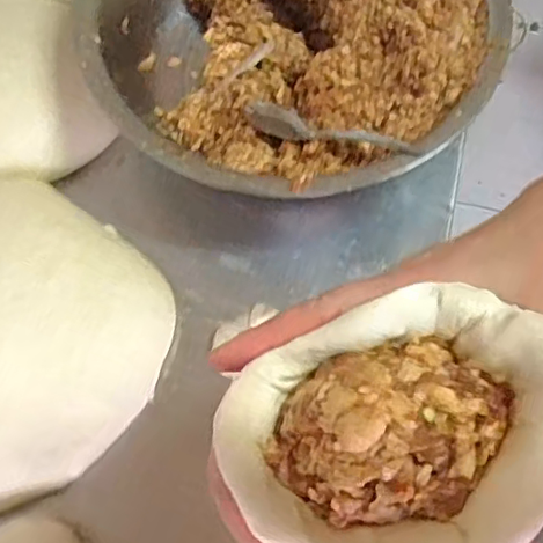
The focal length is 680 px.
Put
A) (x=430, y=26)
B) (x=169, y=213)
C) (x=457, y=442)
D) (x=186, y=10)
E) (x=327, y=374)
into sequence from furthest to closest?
(x=186, y=10) > (x=169, y=213) > (x=430, y=26) > (x=327, y=374) > (x=457, y=442)

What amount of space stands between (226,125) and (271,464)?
427 millimetres

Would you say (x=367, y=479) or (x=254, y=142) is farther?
(x=254, y=142)

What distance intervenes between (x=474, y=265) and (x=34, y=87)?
473mm

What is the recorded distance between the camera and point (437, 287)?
0.237 metres

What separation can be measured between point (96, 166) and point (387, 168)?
0.937 feet

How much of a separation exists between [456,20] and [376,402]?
443 mm

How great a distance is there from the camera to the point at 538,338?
0.217 meters

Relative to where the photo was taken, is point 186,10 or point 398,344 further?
point 186,10

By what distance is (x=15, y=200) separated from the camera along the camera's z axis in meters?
0.577

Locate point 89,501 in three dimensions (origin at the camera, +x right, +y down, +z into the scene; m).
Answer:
(-0.137, 0.175, 0.534)

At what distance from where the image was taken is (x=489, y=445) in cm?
21.6

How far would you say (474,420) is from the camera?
0.218 m

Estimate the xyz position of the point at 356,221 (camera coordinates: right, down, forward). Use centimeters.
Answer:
(7.5, -4.4, 59.5)

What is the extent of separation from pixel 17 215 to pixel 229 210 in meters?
0.176

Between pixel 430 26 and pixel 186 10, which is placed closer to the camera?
pixel 430 26

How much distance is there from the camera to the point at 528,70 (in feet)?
5.701

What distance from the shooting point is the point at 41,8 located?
0.640 metres

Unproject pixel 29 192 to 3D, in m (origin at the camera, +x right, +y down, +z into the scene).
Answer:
(-0.201, -0.066, 0.584)

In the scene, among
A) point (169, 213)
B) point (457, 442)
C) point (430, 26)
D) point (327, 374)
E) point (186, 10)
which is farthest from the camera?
point (186, 10)

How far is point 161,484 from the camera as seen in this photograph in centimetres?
55.5

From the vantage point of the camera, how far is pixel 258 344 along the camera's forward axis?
25.4 centimetres

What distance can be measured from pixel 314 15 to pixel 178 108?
15.1 cm
